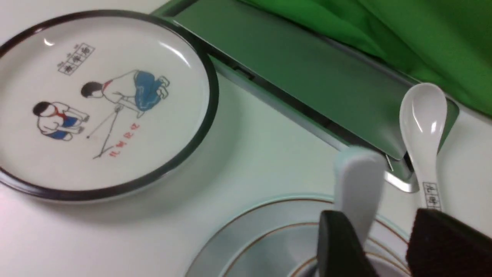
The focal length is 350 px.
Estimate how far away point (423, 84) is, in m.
0.28
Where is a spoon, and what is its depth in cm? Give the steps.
Pixel: (424, 106)
Endpoints: (419, 189), (424, 83)
Span in pixels = √((424 - 419)² + (189 - 83)²) = 106 px
Real span ≈ 8.6 cm
Depth = focal length · real span / span in pixels = 350 · 8.6 / 106 = 28.4 cm
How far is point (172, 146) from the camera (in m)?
0.26
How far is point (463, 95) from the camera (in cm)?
31.6
